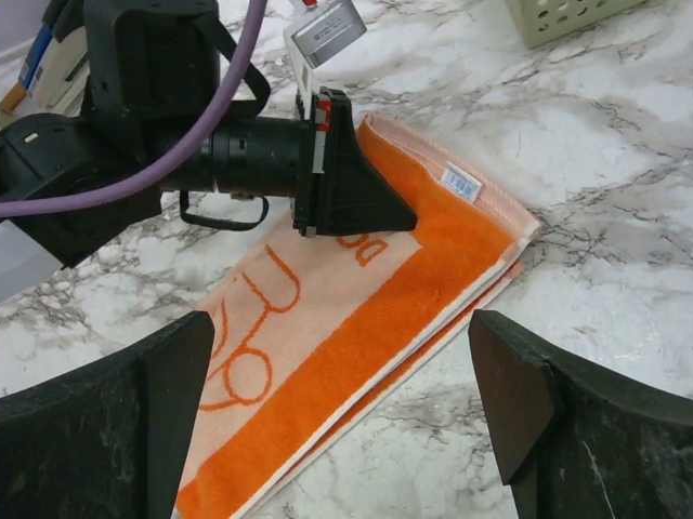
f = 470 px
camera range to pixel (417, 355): 36 centimeters
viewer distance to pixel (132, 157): 28 centimeters
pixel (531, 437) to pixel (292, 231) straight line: 33 centimeters
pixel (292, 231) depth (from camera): 41 centimeters
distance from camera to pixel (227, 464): 38 centimeters
